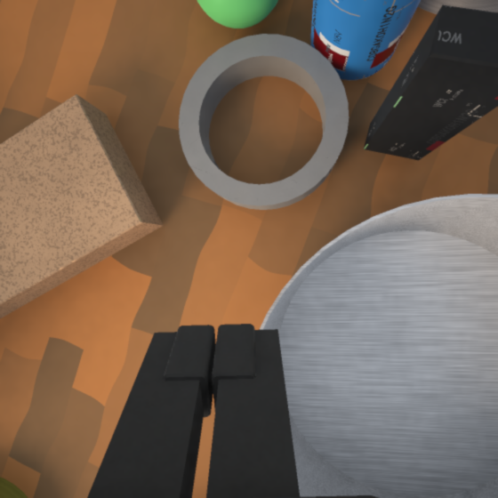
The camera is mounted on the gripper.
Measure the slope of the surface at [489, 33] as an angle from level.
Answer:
0 degrees
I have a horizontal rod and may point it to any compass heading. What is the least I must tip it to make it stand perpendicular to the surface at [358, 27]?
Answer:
0 degrees
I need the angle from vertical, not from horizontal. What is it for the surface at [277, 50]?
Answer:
90 degrees
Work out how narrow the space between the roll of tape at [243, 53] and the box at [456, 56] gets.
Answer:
1.4 centimeters
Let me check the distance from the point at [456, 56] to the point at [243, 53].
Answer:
12.9 centimeters
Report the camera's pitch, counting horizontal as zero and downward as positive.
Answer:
82 degrees
